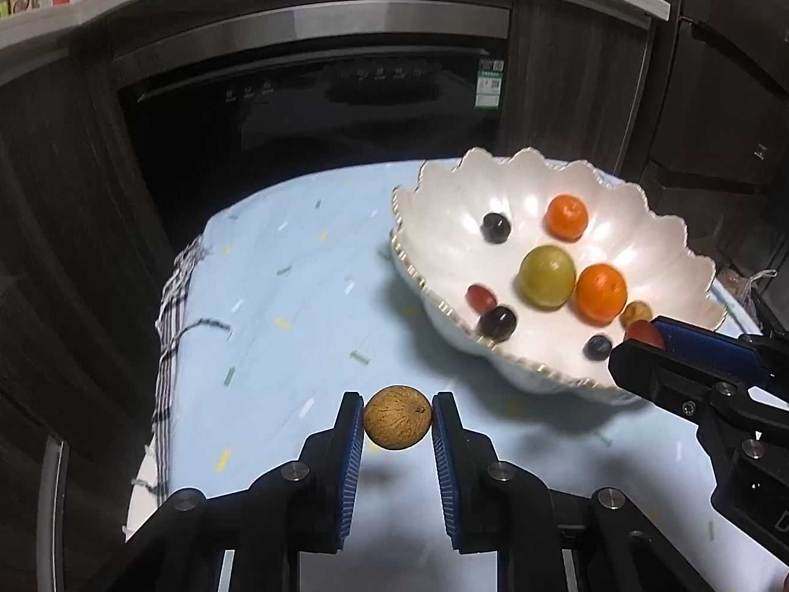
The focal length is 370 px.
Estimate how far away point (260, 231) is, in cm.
35.1
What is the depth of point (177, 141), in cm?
42.6
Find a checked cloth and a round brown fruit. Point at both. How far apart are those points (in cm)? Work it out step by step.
Checked cloth: at (170, 322), depth ~ 27.1 cm
Round brown fruit: at (397, 417), depth ~ 10.9 cm
Difference in the image plane ~ 19.5 cm
Depth difference = 27.1 - 10.9 = 16.2 cm
Total distance = sqrt(difference in the image plane**2 + depth difference**2) = sqrt(19.5**2 + 16.2**2) = 25.4 cm
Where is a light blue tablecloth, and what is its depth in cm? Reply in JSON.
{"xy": [295, 322], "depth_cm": 27.1}
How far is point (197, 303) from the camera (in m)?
0.276
